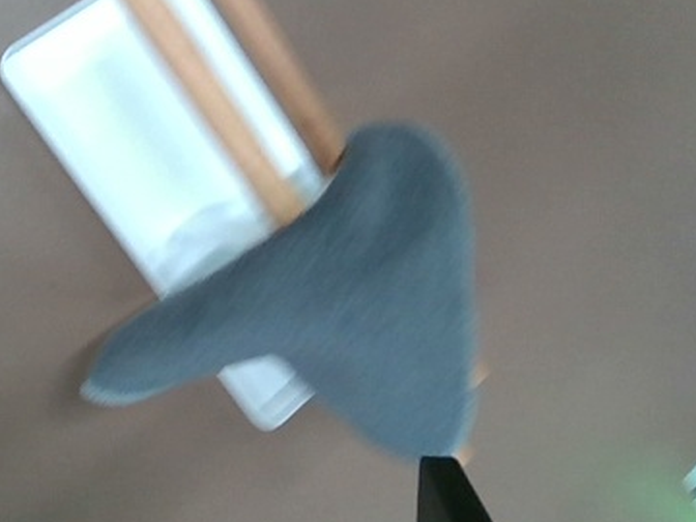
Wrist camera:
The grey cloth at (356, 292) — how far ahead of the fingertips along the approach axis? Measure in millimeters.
103 millimeters
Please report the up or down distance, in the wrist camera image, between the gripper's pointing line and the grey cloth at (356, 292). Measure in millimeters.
Up 16 millimeters
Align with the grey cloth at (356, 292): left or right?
Right
